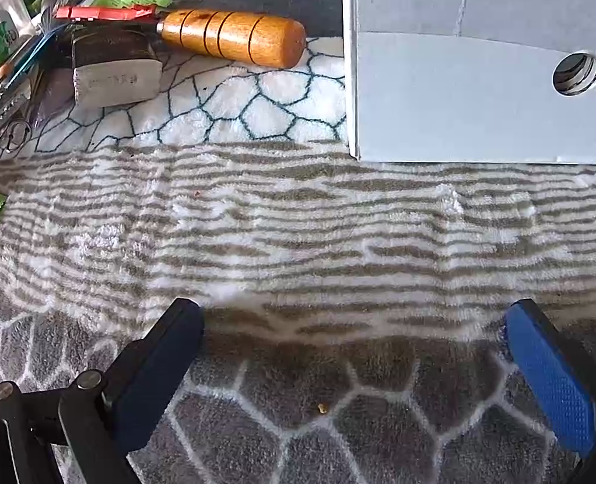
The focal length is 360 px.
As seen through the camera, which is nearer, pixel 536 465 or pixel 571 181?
pixel 536 465

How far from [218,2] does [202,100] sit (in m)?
0.147

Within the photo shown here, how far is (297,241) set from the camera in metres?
0.129

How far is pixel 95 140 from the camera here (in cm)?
17.4

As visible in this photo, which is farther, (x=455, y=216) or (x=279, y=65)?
(x=279, y=65)

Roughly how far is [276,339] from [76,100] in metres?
0.165

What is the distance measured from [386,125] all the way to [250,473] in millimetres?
125

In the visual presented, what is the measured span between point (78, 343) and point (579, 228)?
0.204 meters

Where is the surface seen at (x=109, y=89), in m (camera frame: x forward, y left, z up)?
(0.167, 0.108, 0.079)

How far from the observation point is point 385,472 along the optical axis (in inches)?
3.41

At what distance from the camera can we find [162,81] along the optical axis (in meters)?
0.194

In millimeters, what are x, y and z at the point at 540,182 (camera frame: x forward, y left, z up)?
(126, -102, 23)

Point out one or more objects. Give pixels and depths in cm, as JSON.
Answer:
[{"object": "white cardboard box", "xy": [530, 58], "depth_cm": 8.6}, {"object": "plush blanket", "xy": [356, 232], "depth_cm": 12.7}]

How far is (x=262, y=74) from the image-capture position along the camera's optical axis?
184 millimetres

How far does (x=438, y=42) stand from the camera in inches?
3.53

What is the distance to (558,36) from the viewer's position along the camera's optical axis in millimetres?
76

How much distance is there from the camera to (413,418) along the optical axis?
0.093 m

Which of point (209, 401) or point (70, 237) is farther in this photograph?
point (70, 237)
